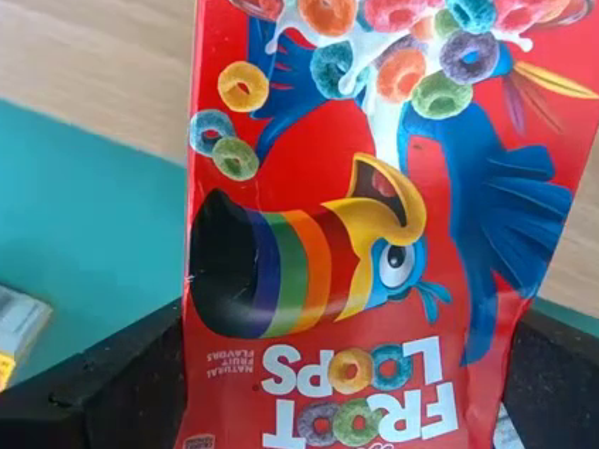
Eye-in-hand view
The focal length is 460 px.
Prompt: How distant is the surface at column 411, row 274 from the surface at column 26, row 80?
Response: About 14.6 cm.

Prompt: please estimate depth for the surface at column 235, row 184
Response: About 8.3 cm.

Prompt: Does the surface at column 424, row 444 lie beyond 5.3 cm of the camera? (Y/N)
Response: Y.

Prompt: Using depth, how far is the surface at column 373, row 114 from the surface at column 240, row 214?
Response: About 3.0 cm.

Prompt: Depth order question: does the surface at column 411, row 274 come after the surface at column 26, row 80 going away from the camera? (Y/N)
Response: N.

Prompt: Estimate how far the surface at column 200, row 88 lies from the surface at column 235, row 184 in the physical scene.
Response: About 1.7 cm.

